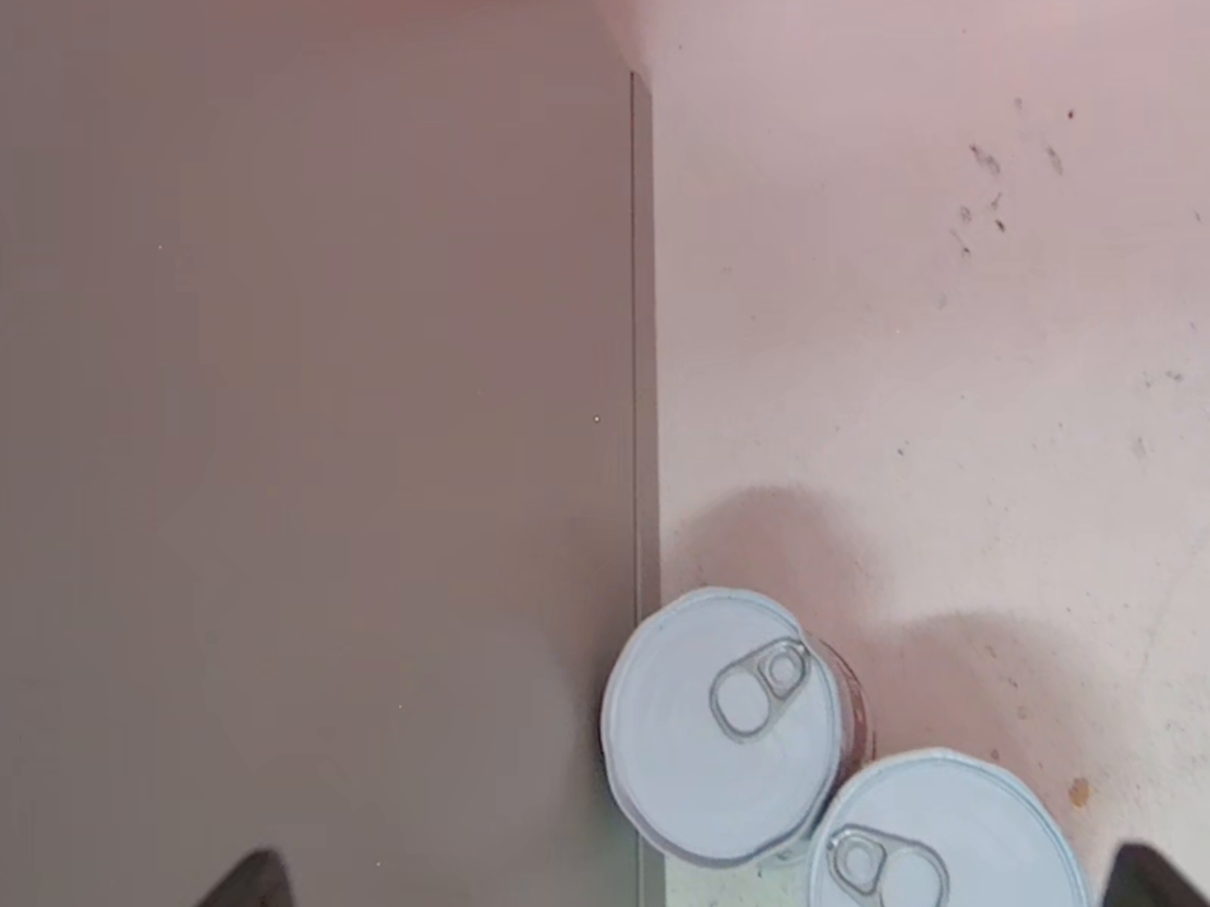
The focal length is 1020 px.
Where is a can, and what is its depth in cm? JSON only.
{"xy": [732, 715], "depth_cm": 30.7}
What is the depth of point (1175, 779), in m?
0.315
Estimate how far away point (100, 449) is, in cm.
15.6
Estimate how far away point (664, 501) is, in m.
0.409
